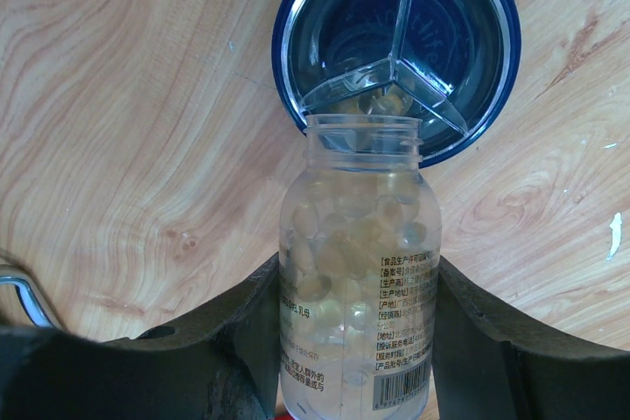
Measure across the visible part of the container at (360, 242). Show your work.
Real span ≈ 4.6 cm
Edge pixels: (280, 267), (437, 267)
Span in pixels = 437 - 280 = 157 px
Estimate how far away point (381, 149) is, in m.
0.100
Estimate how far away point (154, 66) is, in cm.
13.4
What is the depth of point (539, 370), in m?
0.055
